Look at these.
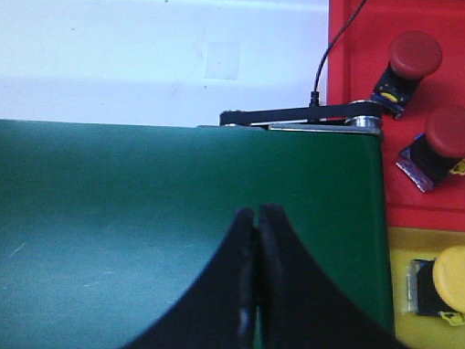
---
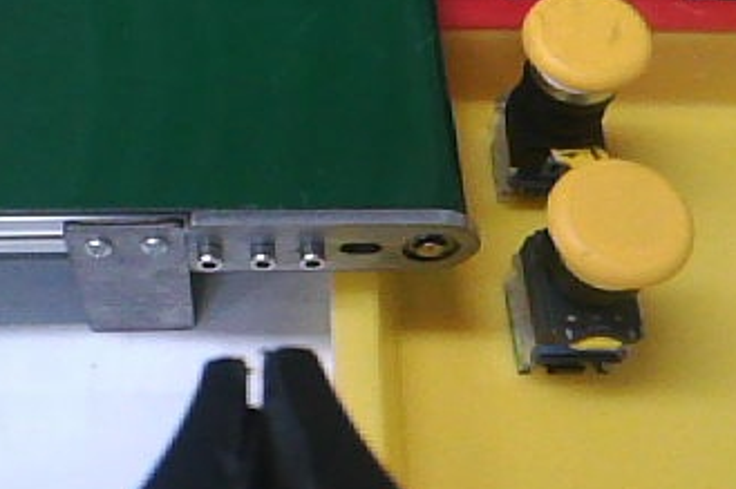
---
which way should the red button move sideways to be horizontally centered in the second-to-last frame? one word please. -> left
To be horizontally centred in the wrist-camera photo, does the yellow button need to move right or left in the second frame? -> left
